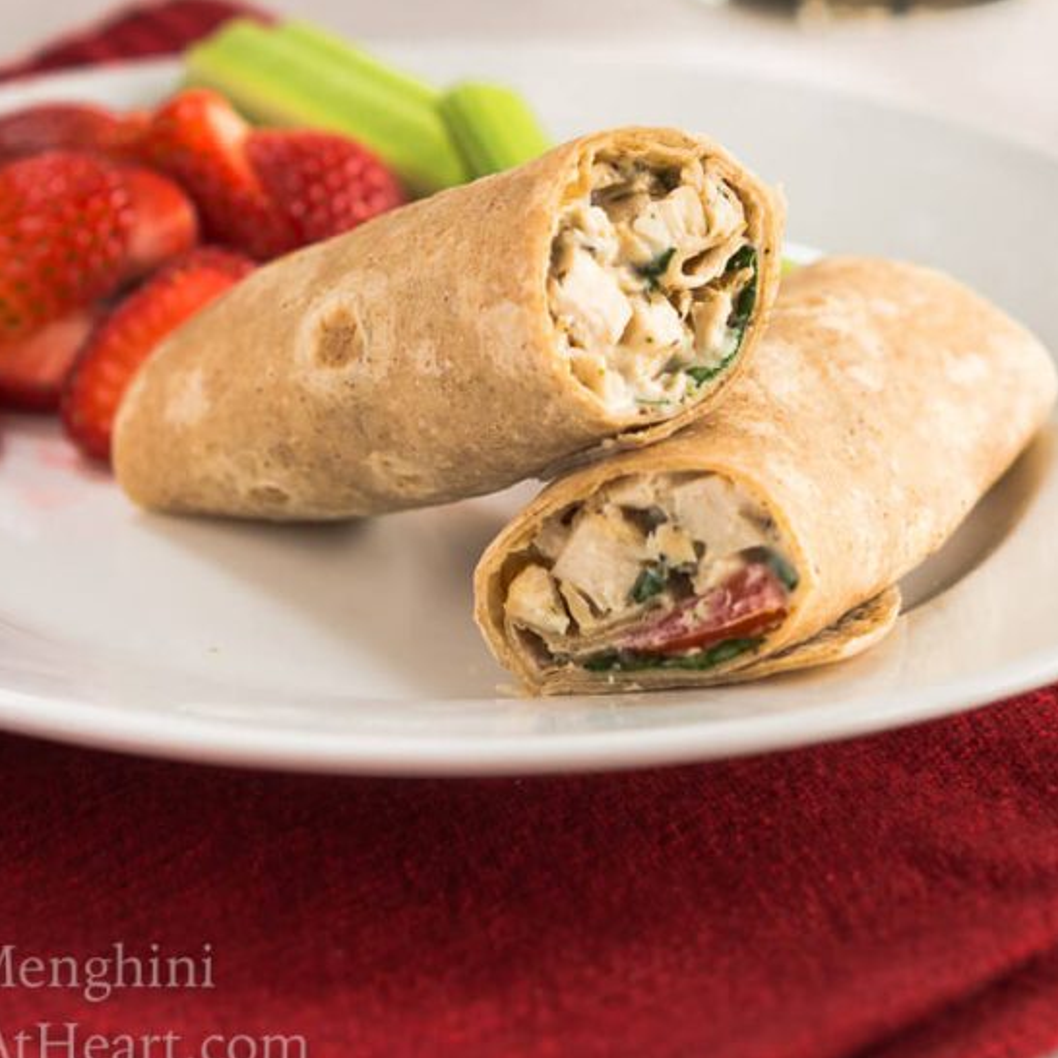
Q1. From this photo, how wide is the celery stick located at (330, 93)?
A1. 1.5 centimetres

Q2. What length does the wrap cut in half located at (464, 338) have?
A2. 9.2 centimetres

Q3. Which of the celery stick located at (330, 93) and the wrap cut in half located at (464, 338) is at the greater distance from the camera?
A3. the celery stick

